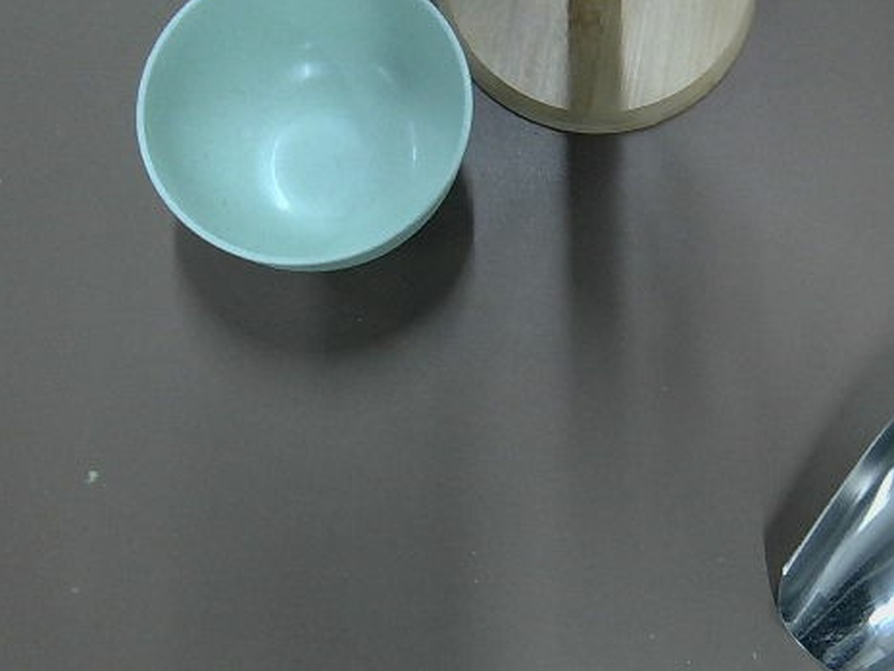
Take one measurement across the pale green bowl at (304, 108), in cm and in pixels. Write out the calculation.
Actual size ≈ 13.3 cm
Opposite edges: (137, 112), (470, 112)
Apparent size = 470 - 137 = 333 px
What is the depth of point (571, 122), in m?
0.41
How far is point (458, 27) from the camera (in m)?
0.41
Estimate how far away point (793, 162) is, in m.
0.41
